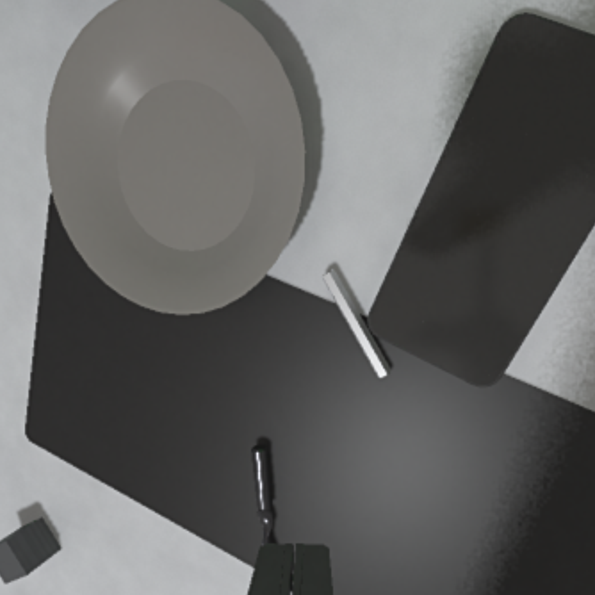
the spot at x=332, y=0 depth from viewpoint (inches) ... 9.4
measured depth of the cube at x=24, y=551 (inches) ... 14.1
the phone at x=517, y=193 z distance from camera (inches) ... 8.2
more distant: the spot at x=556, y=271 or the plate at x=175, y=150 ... plate at x=175, y=150
